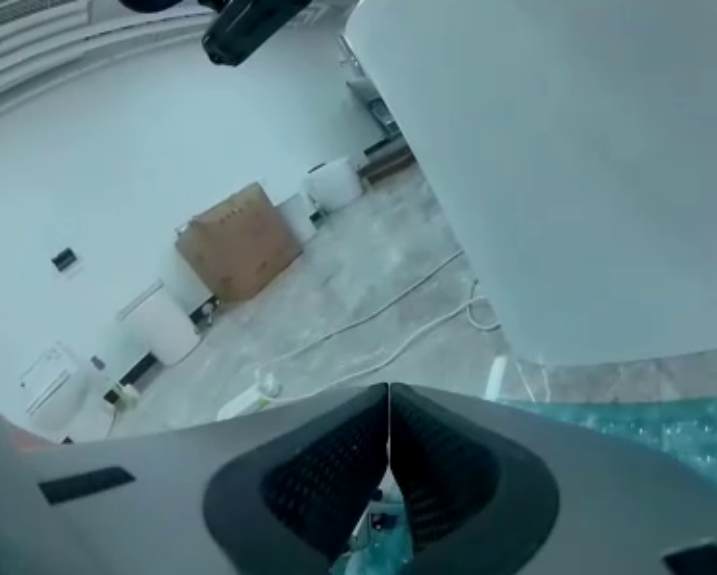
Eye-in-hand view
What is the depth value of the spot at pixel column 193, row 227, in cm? roughly 185.3 cm
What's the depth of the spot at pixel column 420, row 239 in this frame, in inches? roughly 44.9 in
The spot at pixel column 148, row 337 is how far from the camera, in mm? roughly 1613 mm
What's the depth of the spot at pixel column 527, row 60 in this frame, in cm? roughly 18.0 cm
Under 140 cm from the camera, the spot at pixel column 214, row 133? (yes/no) no
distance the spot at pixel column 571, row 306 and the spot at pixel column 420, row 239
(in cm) roughly 84.5 cm
